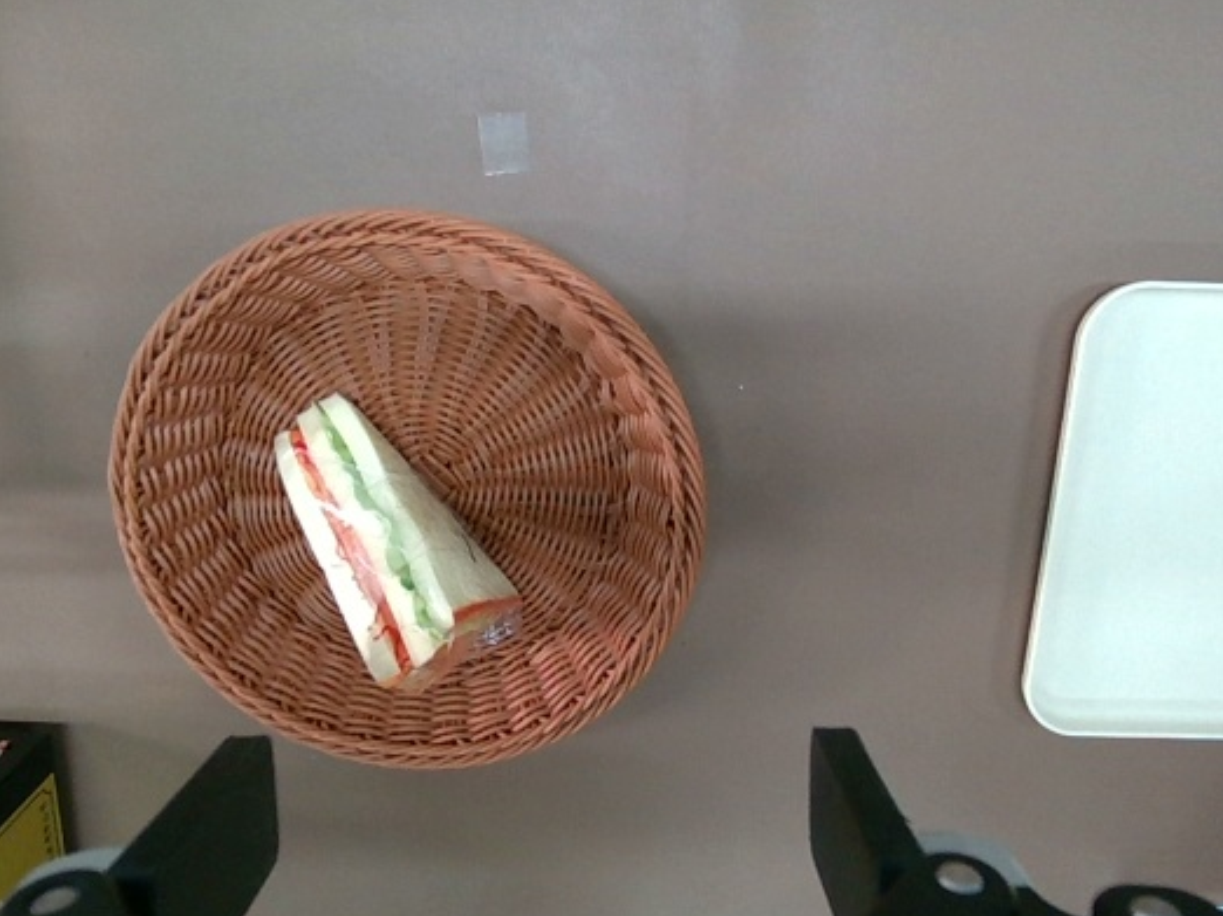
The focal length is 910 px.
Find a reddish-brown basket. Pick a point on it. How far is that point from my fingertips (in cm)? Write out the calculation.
Where the fingertips would meet: at (537, 703), depth ≈ 16.3 cm
Reddish-brown basket: at (202, 537), depth ≈ 48.7 cm
Forward = object depth − fingertip depth = 48.7 − 16.3 = 32.4 cm
Right of the fingertips ≈ -20.4 cm
Down from the fingertips ≈ 1.5 cm
Total distance = √(forward² + right² + down²) = √(32.4² + (-20.4)² + 1.5²) = 38.3 cm
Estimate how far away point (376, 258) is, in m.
0.443
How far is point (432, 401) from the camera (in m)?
0.475
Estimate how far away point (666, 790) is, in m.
0.553
